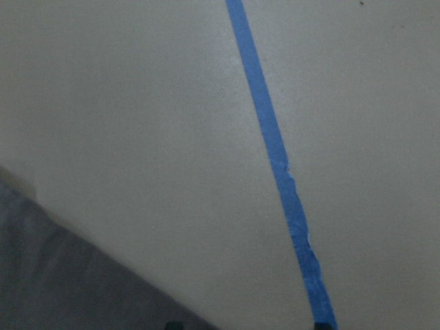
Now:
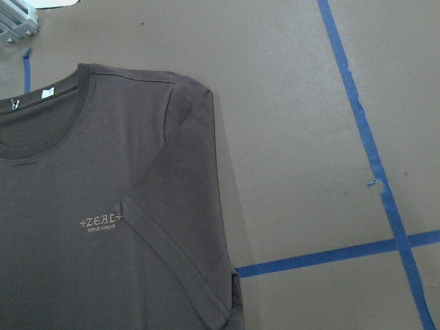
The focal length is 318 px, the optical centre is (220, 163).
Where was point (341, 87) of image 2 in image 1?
[277, 207]
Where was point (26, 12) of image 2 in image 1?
out of view
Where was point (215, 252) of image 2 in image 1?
out of view
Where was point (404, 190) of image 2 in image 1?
out of view
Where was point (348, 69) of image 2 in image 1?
[289, 172]
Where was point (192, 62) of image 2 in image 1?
[4, 128]
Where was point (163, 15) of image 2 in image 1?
out of view
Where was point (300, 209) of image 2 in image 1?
out of view
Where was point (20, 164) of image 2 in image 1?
out of view
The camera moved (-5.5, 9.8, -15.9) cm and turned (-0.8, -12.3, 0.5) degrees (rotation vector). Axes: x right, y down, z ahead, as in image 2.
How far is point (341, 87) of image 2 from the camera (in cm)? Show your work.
Same point in image 1: (277, 207)
Lens distortion: small
Corrected for the turn = (277, 207) rotated by (0.8, 12.3, -0.5) degrees = (352, 204)
Parallax in y = 204 − 87 = 117 px
Pixels from centre = 204 − 163 = 41 px
Depth = (focal length × move down − pixels from centre × move ahead) ÷ parallax = (318 × 9.8 − 41 × (-15.9)) ÷ 117 = (3116.4 − (-651.9)) ÷ 117 = 3768.3 ÷ 117 = 32.2 cm
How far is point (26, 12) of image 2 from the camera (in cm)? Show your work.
Same point in image 1: out of view, so can't triangulate
Depth ≈ 44.0 cm
